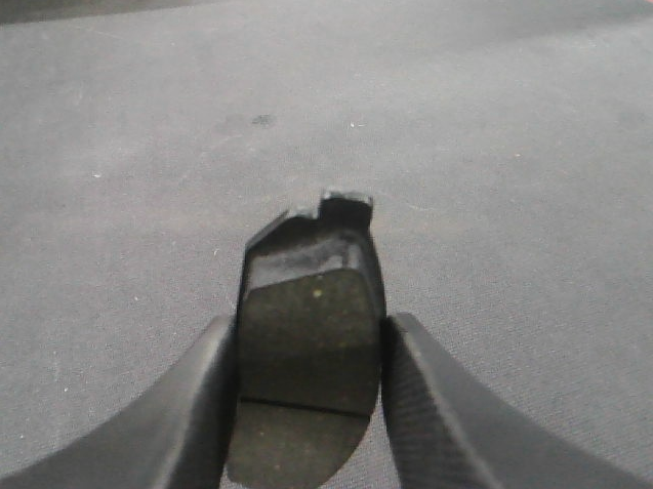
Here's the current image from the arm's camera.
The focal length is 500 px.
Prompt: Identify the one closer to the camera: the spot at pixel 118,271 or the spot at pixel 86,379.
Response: The spot at pixel 86,379.

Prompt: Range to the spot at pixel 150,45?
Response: 0.719 m.

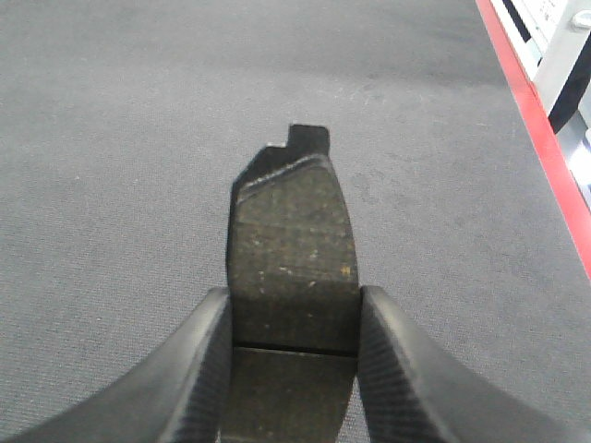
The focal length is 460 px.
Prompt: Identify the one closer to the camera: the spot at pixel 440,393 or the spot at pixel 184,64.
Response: The spot at pixel 440,393.

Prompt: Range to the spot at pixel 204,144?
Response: 0.491 m.

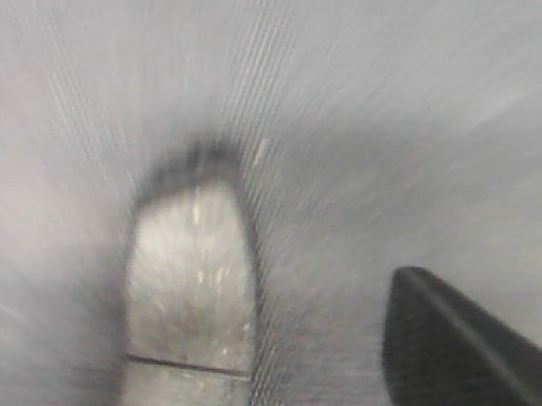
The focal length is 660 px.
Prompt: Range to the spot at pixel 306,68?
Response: 0.178 m.

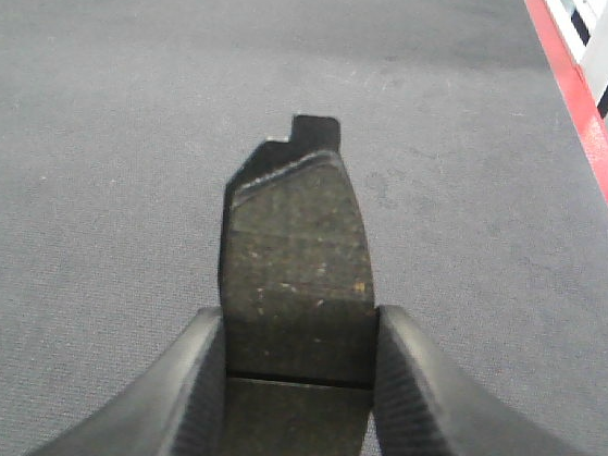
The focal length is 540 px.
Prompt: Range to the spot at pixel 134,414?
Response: 0.081 m.

